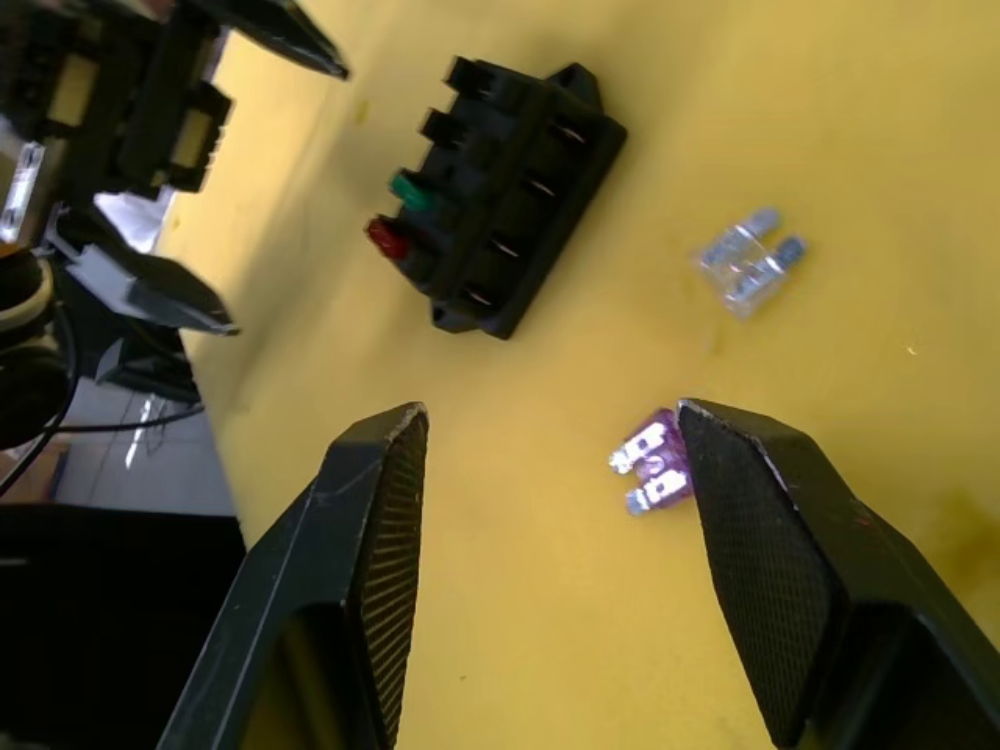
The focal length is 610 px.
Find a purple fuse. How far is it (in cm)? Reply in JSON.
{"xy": [653, 453], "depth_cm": 12.9}
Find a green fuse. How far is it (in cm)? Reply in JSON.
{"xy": [414, 199], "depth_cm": 16.4}
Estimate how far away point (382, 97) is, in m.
0.266
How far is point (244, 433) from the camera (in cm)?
30.0
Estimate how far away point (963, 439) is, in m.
0.093
